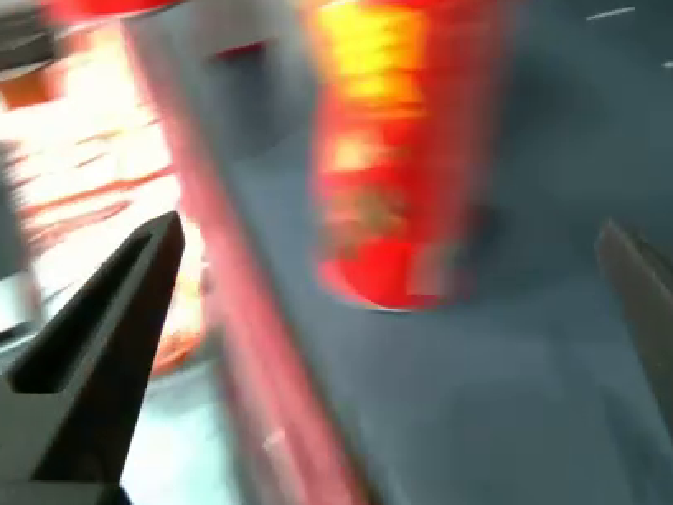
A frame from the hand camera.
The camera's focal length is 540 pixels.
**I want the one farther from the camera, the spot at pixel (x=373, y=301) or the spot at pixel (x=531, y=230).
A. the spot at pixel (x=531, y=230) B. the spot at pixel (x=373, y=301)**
A

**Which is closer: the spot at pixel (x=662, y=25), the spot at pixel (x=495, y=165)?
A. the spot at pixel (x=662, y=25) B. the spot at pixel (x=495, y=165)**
B

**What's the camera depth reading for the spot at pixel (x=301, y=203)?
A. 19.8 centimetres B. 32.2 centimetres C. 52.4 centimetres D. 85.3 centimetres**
B

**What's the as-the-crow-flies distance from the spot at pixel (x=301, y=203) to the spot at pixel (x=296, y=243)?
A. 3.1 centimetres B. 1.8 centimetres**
A

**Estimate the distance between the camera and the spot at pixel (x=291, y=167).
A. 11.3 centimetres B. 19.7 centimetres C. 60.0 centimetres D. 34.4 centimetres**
D

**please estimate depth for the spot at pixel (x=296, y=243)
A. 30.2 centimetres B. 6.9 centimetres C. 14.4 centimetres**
A

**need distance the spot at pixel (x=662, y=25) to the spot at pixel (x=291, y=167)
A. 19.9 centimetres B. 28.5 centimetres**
B

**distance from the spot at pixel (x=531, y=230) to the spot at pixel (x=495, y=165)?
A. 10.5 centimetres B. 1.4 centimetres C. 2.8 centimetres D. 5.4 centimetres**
D

